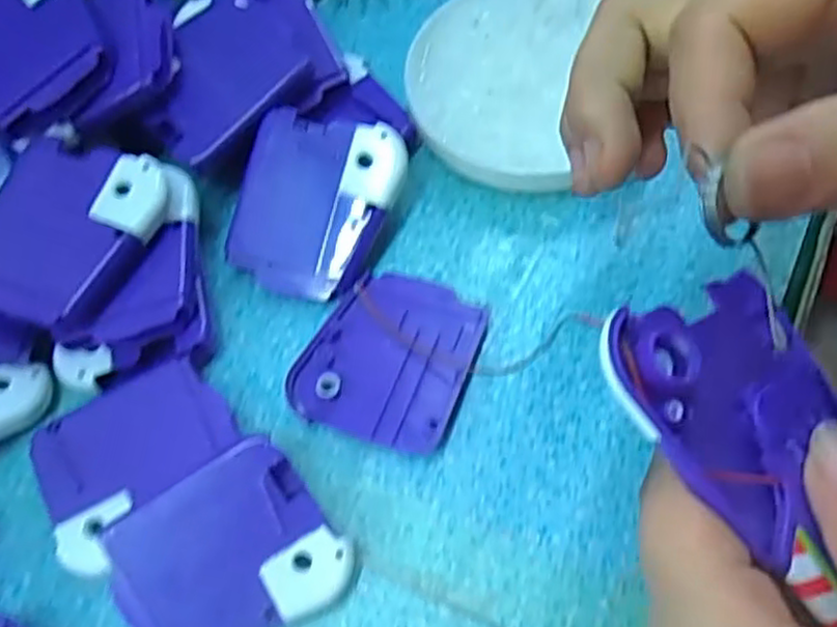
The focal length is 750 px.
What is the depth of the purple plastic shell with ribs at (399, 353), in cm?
24.4
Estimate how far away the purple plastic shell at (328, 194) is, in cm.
25.8
